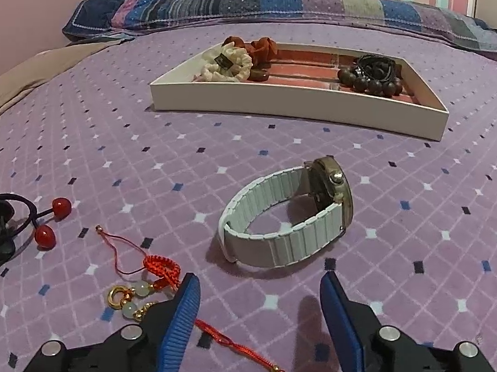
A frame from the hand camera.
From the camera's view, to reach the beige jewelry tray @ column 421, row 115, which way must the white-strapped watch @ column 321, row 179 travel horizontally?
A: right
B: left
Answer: A
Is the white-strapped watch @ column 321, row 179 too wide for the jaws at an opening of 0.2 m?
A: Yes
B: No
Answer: B
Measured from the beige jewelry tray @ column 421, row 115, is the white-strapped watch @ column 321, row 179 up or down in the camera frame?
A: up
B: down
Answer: B
